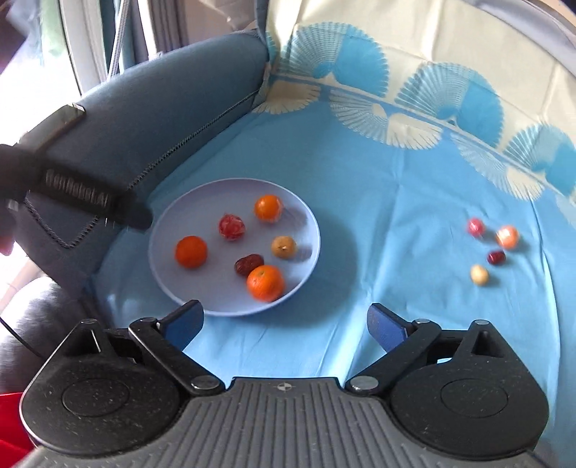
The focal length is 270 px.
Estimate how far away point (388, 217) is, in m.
0.364
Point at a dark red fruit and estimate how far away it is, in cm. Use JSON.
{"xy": [496, 257], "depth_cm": 30.2}
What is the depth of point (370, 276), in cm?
30.3
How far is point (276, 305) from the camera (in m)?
0.280
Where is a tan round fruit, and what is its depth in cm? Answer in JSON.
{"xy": [284, 247], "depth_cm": 29.7}
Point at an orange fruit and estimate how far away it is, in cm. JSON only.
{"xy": [265, 283], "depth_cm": 26.1}
